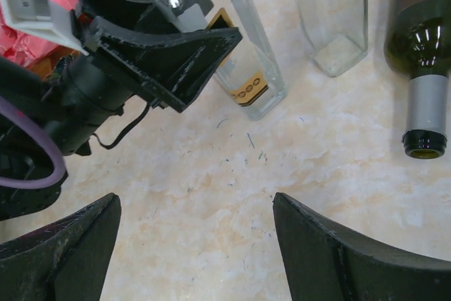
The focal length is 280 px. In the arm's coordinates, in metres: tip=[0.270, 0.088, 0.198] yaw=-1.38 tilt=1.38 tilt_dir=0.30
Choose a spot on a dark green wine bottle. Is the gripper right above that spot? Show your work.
Dark green wine bottle: pixel (434, 35)
Spot straight below the gripper: (283, 252)
Offset right in the picture: about 0.169 m
Offset up in the picture: about 0.160 m
Picture right, in the arm's axes = (cos(yaw), sin(yaw)) = (cos(-1.38), sin(-1.38)) = (0.190, -0.982)
Picture up, in the arm's axes = (-sin(yaw), cos(yaw)) = (0.982, 0.190)
Move = offset right * picture right + offset up * picture up = 0.169 * (0.190, -0.982) + 0.160 * (0.982, 0.190) = (0.189, -0.136) m
New position = tip + move = (0.270, 0.088) + (0.189, -0.136) = (0.459, -0.048) m
Distance to move = sqrt(0.189^2 + (-0.136)^2) = 0.233 m
Lined up (within 0.02 m)? 0.233 >= 0.02, so no
